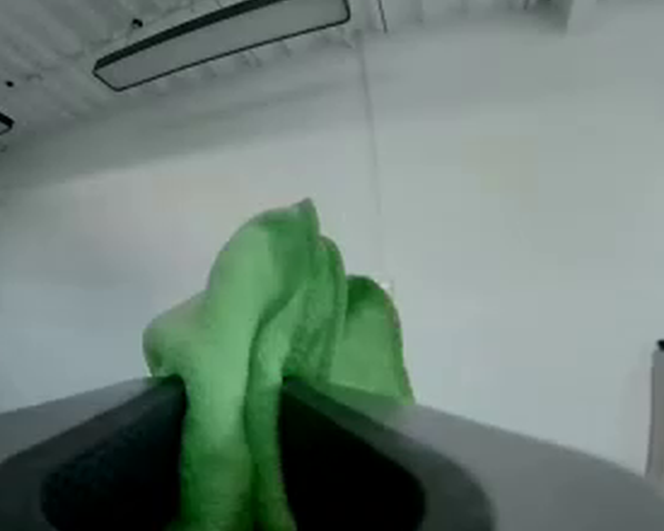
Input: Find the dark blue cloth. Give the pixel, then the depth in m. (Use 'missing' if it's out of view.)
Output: missing
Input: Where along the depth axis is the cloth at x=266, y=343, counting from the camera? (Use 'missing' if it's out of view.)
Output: Maybe 0.11 meters.
